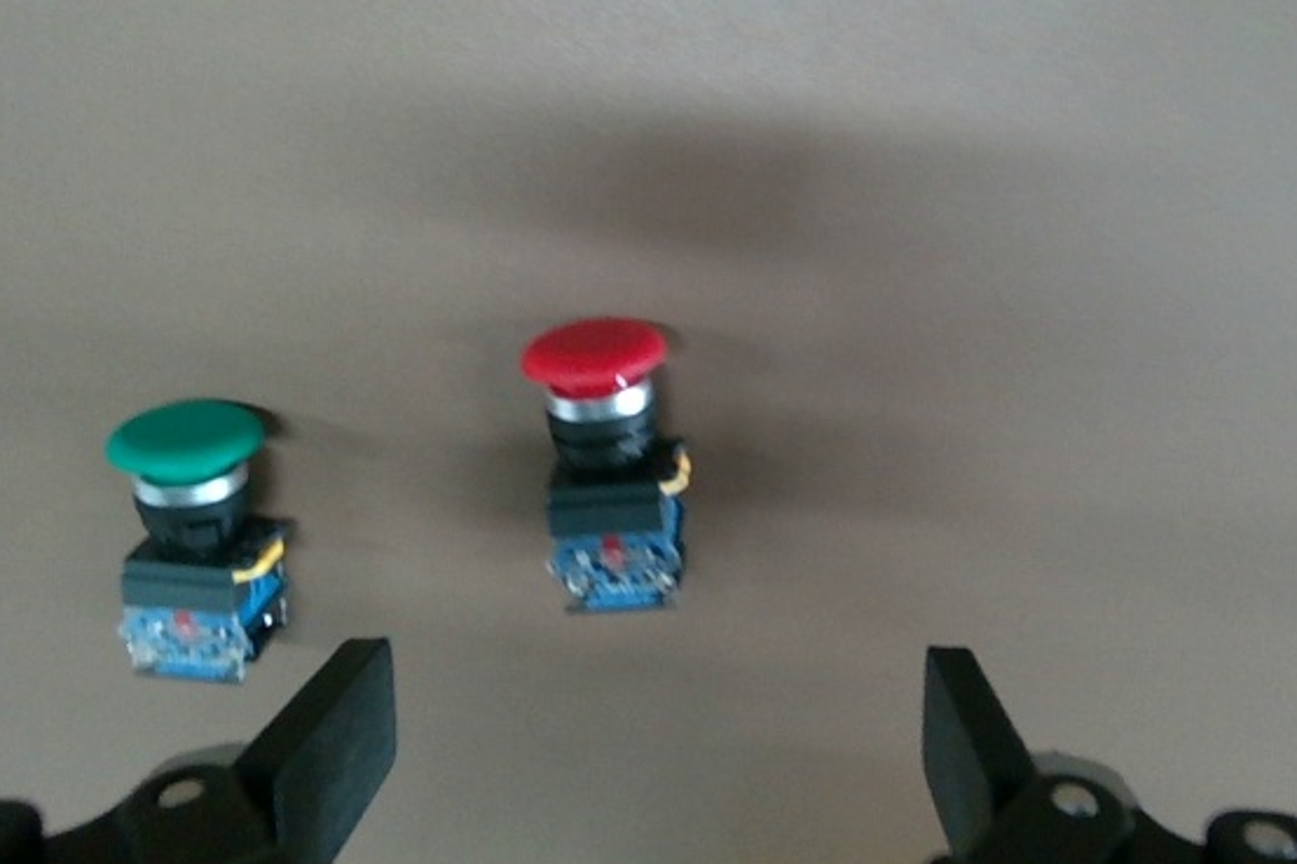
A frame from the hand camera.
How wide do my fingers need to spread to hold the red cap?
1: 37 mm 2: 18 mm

1

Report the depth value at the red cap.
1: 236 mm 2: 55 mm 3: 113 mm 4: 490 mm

1

